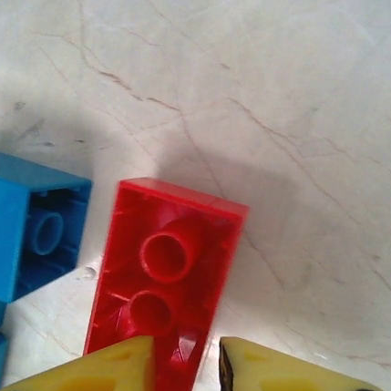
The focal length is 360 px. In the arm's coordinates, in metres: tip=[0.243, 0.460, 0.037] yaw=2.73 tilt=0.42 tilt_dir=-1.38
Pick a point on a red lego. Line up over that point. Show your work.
Red lego: pixel (169, 274)
Going straight down, the gripper lands at: (189, 351)
Gap right in the image ~ -0.002 m
Gap up in the image ~ 0.023 m
Image right, in the arm's axes = (cos(yaw), sin(yaw)) = (cos(2.73), sin(2.73)) = (-0.916, 0.400)
Image up, in the arm's axes = (-sin(yaw), cos(yaw)) = (-0.400, -0.916)
Move = gap right * image right + gap up * image up = -0.002 * (-0.916, 0.400) + 0.023 * (-0.400, -0.916) = (-0.007, -0.022) m
New position = tip + move = (0.243, 0.460) + (-0.007, -0.022) = (0.236, 0.438) m
Distance to move = sqrt((-0.007)**2 + (-0.022)**2) = 0.023 m
Lined up before moving (within 0.02 m)? 0.023 >= 0.02, so no
